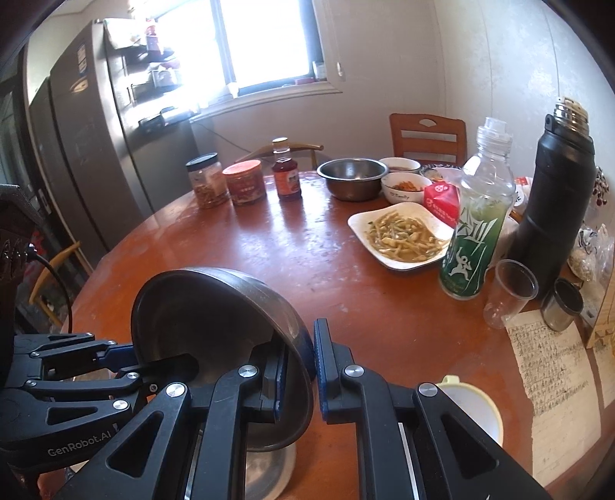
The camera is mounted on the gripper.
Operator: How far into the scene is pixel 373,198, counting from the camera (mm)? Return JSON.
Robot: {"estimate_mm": 515}
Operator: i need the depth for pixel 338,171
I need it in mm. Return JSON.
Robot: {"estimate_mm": 561}
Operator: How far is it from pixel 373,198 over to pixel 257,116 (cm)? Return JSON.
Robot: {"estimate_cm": 106.4}
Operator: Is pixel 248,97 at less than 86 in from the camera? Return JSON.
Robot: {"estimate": true}
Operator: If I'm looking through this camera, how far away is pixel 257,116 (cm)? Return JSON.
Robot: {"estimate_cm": 118.4}
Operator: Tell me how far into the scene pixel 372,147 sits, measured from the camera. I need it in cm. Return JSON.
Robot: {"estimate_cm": 122.6}
